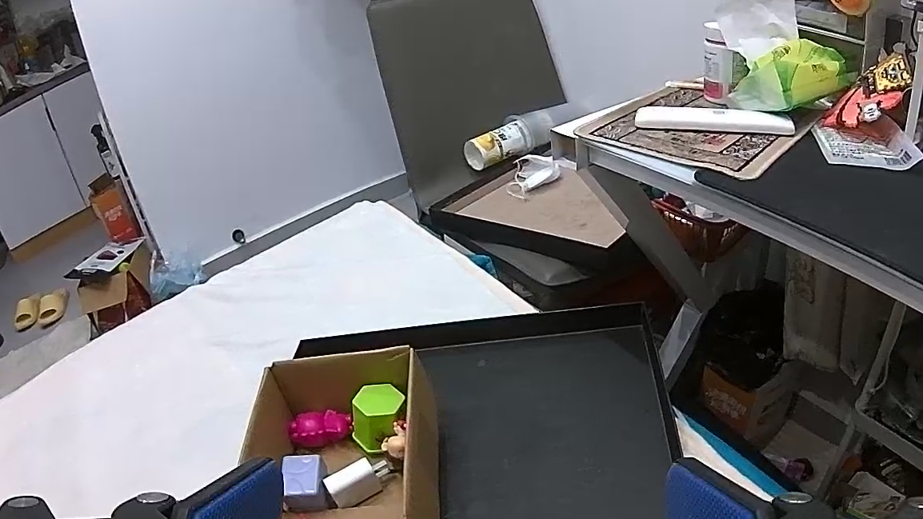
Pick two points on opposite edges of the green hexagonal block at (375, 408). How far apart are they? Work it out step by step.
Physical size ≈ 6.7 cm
Endpoints: (360, 446), (386, 384)
Apparent size = √((386 - 360)² + (446 - 384)²) = 67 px
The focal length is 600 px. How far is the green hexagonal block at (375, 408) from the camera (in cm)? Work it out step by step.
Depth = focal length × physical size / apparent size = 600 × 6.7 / 67 = 60.0 cm
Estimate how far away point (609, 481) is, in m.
0.528
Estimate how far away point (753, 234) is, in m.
0.924
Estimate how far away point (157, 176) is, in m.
1.635
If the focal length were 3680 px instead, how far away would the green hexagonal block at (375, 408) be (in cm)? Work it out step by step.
Depth = focal length × physical size / apparent size = 3680 × 6.7 / 67 = 368.0 cm
